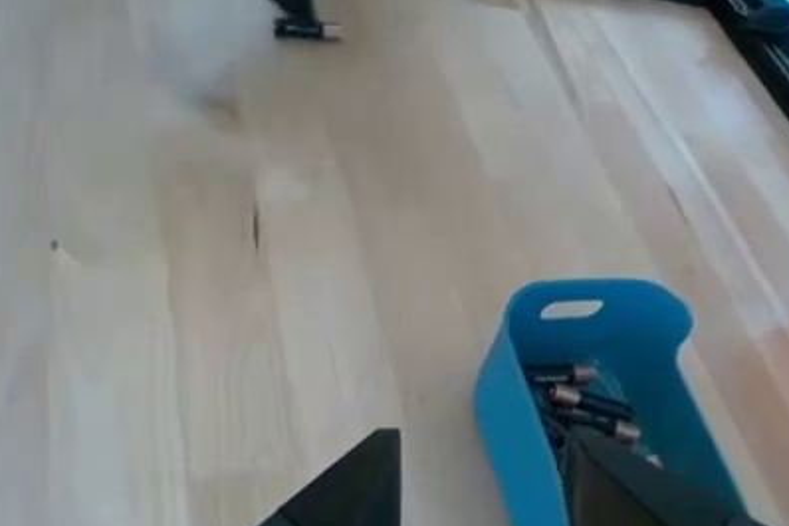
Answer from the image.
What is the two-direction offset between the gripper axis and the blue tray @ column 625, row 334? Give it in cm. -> Right 8.5 cm / down 4.7 cm.
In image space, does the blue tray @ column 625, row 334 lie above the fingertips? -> Yes.
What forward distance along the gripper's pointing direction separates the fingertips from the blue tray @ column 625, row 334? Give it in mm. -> 202 mm.
